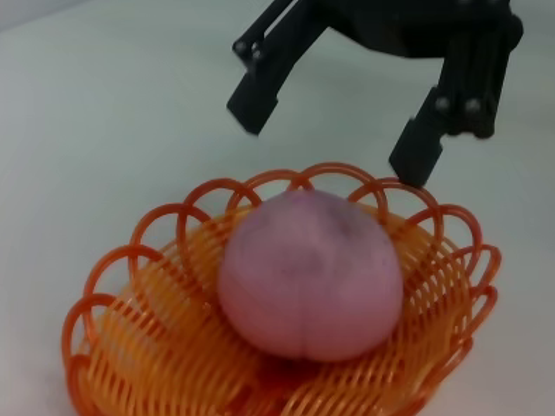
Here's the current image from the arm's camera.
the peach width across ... 60 millimeters.
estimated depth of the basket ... 279 millimeters.
